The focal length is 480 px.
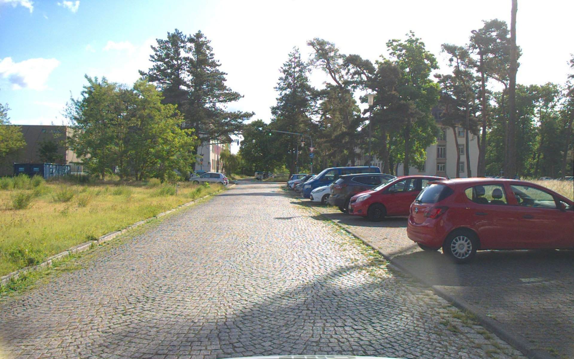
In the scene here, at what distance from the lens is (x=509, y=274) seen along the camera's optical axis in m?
7.48

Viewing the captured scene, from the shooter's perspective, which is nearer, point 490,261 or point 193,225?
point 490,261

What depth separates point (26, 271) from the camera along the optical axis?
748 centimetres

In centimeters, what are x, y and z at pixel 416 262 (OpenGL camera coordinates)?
(223, -146, -863)

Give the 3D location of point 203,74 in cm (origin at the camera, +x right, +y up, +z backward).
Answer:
(-1206, 1337, -6620)

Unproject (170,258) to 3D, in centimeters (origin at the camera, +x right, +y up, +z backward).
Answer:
(-214, -138, -854)

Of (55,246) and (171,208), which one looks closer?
(55,246)

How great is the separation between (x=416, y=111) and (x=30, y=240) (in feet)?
156

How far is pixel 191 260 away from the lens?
836cm

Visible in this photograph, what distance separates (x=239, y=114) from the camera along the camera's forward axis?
7114 centimetres

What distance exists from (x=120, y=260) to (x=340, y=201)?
37.8ft

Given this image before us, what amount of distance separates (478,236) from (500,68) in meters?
50.0

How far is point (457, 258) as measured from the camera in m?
8.66

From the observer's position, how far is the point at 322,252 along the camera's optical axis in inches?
366

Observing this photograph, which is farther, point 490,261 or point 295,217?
point 295,217

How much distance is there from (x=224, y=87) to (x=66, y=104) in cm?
2635

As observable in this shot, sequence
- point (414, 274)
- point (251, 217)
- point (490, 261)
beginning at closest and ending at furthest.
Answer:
point (414, 274)
point (490, 261)
point (251, 217)

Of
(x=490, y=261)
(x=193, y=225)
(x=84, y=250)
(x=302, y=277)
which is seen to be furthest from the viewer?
(x=193, y=225)

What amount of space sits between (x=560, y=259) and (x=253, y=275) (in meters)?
5.86

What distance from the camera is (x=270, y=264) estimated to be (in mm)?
7911

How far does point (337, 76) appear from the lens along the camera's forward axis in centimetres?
7091

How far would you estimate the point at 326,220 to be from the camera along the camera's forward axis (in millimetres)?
16621

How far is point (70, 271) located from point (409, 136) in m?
58.8
